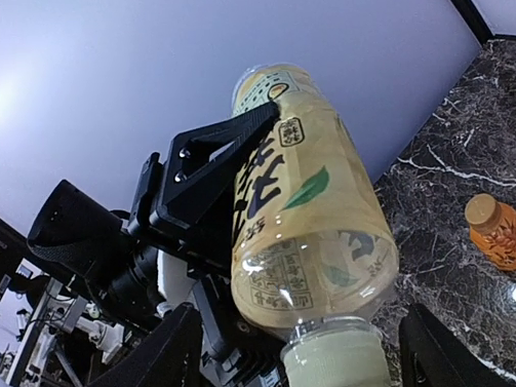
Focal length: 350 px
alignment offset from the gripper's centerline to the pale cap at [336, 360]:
right: 0.9 centimetres, then down: 0.2 centimetres
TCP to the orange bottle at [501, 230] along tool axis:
20.1 centimetres
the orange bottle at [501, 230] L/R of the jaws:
right
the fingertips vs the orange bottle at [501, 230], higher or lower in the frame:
lower
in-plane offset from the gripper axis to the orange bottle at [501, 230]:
right: 21.8 centimetres, then down: 14.2 centimetres
